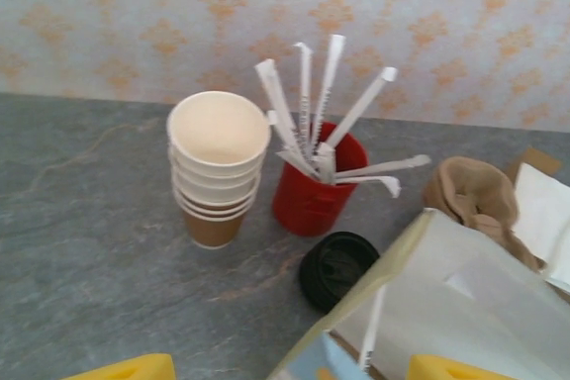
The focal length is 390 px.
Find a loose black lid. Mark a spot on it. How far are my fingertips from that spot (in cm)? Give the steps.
Where the fingertips would meet: at (290, 372), depth ≈ 9.4 cm
Loose black lid: at (337, 269), depth ≈ 45.1 cm
Forward = object depth - fingertip depth = 45.1 - 9.4 = 35.7 cm
Right of the fingertips ≈ 6.0 cm
Down from the fingertips ≈ 1.3 cm
Straight-line distance = sqrt(forward^2 + right^2 + down^2) = sqrt(35.7^2 + 6.0^2 + 1.3^2) = 36.2 cm
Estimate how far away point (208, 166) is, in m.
0.324
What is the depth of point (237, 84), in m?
0.589
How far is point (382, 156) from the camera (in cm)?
62.3
